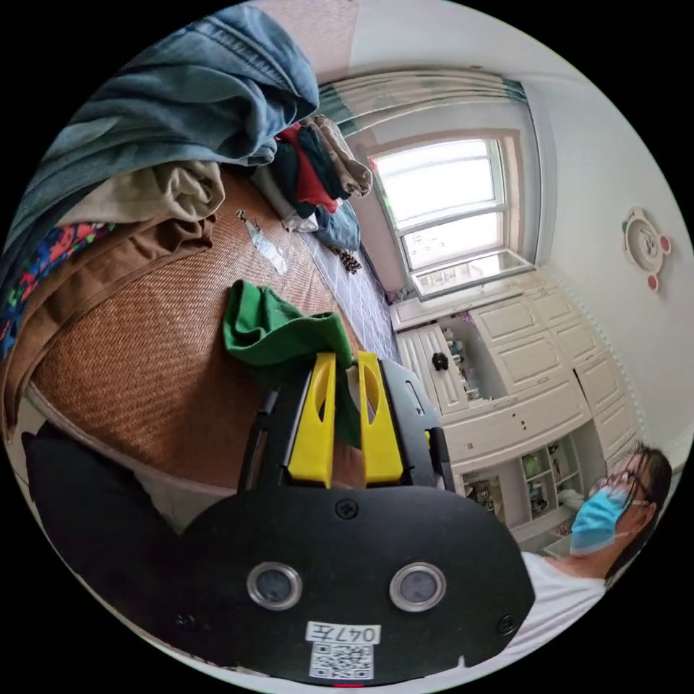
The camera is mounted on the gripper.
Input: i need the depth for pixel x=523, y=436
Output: 2.01 m
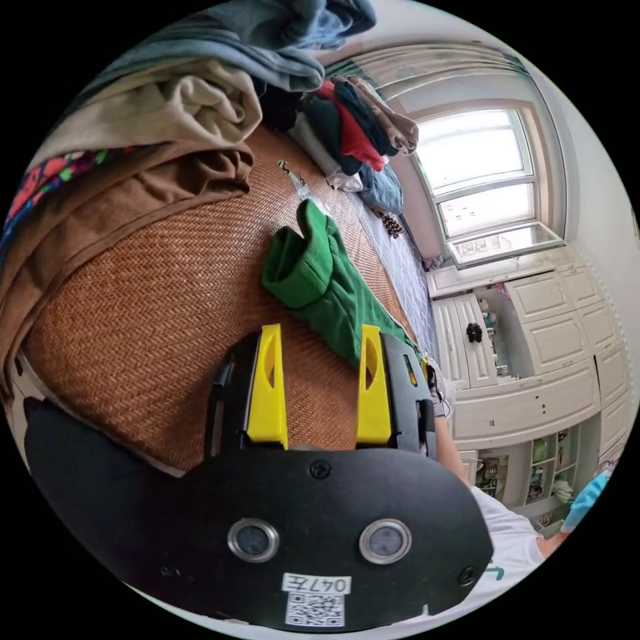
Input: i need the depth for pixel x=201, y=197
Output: 0.22 m
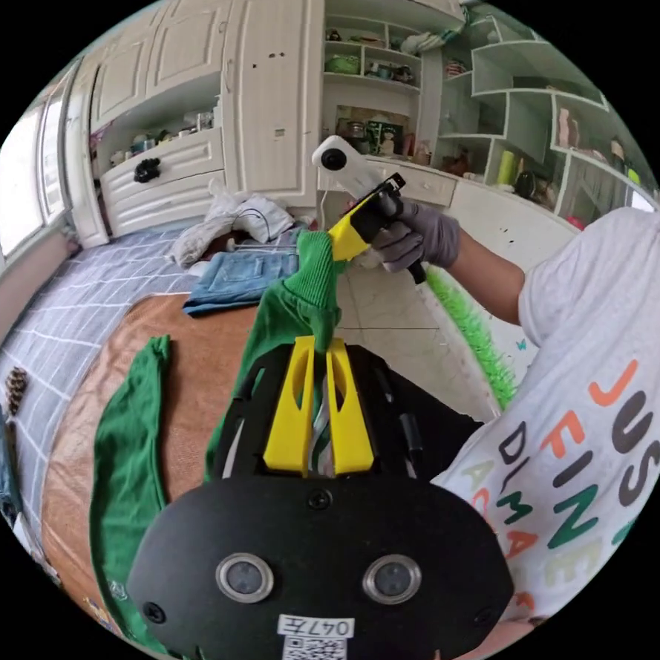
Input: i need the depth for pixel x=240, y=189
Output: 1.60 m
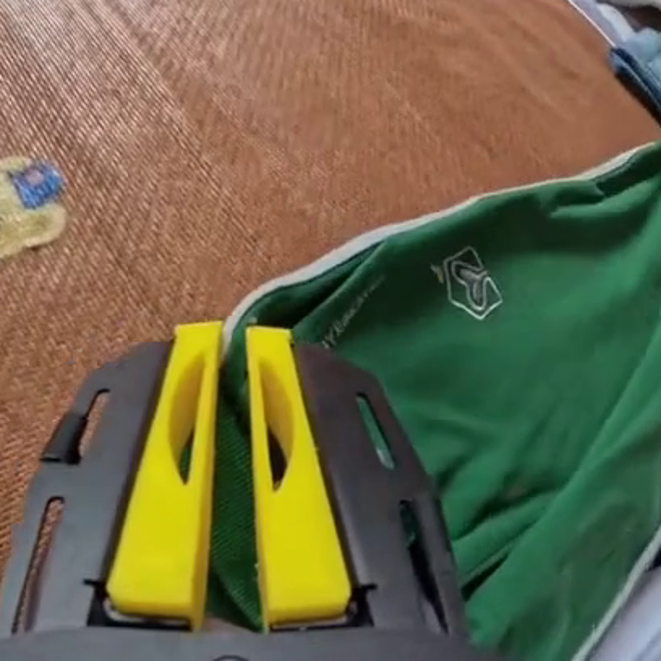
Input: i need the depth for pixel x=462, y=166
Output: 0.60 m
